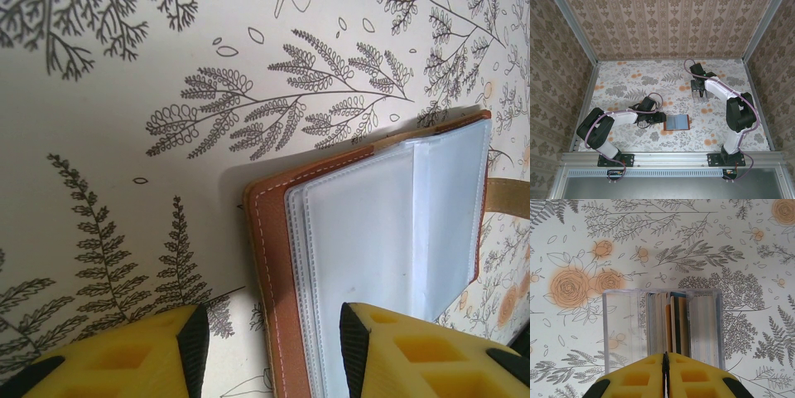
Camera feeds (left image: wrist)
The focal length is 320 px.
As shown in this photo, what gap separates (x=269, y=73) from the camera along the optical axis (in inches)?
3.60

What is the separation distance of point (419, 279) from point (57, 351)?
0.14 metres

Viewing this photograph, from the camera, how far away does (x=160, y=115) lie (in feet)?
0.25

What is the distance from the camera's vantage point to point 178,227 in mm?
85

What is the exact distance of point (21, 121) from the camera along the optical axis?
61 mm

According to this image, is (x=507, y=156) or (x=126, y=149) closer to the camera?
(x=126, y=149)

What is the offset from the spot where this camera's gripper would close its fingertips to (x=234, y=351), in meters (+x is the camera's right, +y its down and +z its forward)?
(-0.013, 0.016, 0.011)

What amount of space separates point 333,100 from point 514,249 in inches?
9.66

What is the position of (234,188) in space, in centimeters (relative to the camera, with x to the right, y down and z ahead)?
(-0.9, -0.3, 9.3)

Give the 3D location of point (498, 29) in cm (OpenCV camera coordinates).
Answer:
(12.2, -9.0, 16.9)

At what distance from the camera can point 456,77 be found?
6.00 inches

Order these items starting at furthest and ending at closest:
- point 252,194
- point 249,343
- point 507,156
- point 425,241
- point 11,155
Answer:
1. point 507,156
2. point 425,241
3. point 249,343
4. point 252,194
5. point 11,155

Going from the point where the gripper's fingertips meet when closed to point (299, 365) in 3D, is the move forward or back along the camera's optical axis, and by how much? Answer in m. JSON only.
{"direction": "forward", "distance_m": 0.019}

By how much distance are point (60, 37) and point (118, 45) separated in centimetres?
1.0

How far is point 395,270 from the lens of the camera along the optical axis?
13.7 cm

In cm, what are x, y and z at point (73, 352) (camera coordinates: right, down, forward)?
(-3.9, 3.1, 6.5)

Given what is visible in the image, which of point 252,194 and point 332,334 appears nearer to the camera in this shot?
point 252,194

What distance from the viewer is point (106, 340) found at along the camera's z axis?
0.228 ft

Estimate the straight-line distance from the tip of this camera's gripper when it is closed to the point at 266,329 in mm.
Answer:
10

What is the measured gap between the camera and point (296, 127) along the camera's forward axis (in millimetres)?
102

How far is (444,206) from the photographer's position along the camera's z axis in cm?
15.1

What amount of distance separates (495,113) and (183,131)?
0.628 ft

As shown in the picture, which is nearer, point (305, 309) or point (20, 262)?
point (20, 262)

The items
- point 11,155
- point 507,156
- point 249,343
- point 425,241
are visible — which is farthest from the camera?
point 507,156

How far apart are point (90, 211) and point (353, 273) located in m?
0.09

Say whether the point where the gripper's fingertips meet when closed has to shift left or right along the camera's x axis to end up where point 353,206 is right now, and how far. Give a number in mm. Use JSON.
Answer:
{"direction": "right", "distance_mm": 28}

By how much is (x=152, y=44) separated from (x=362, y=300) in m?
0.11
